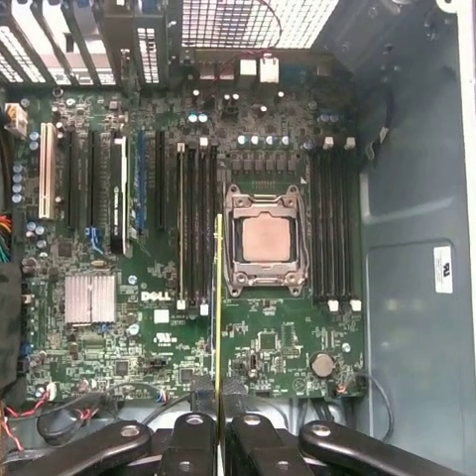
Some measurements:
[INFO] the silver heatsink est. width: 4.3 cm.
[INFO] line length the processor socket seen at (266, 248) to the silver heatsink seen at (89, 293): 16.3 cm.
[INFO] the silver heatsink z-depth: 34.7 cm.
